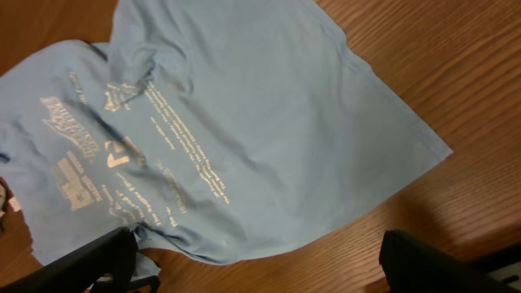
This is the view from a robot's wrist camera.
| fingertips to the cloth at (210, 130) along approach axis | 25.9 centimetres |
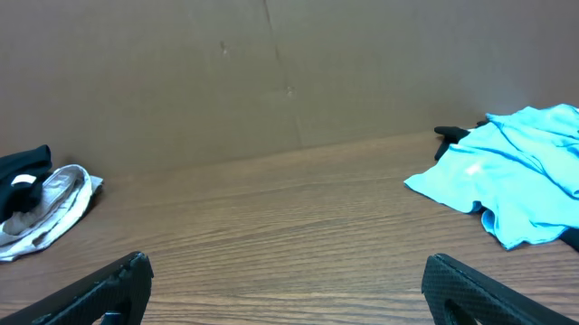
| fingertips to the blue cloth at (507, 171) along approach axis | 27.0 centimetres |
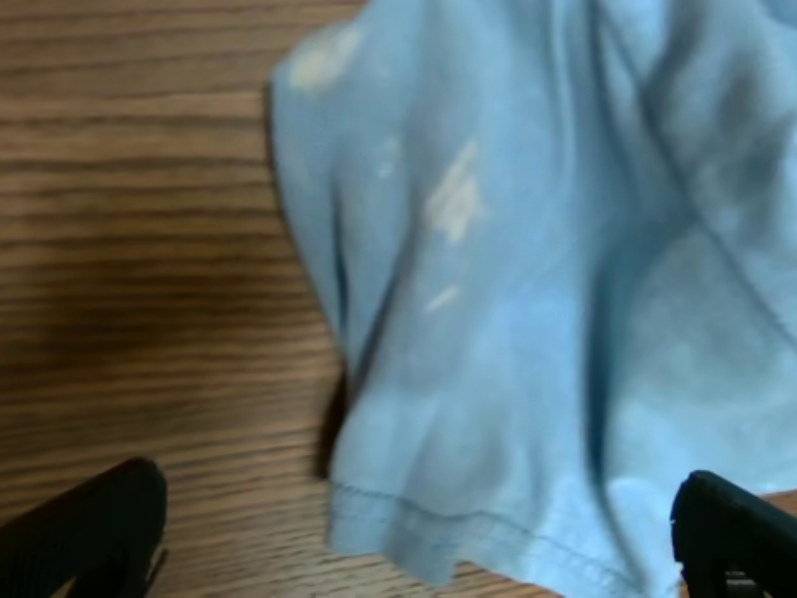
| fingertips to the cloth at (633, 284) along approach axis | 5.4 centimetres |
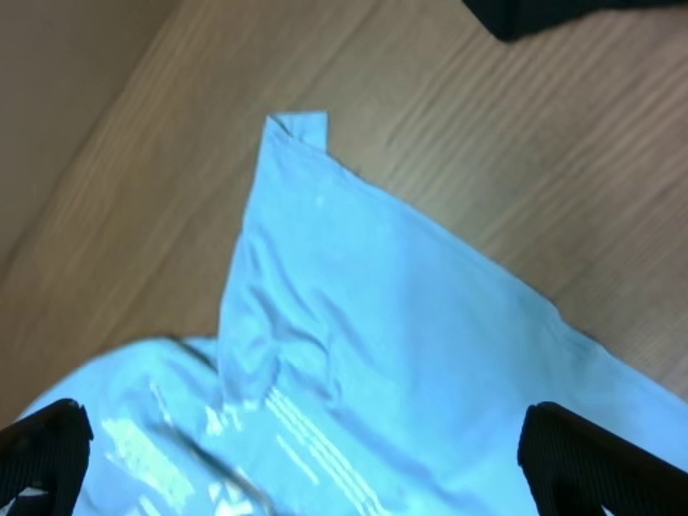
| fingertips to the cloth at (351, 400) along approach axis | 26.1 centimetres |
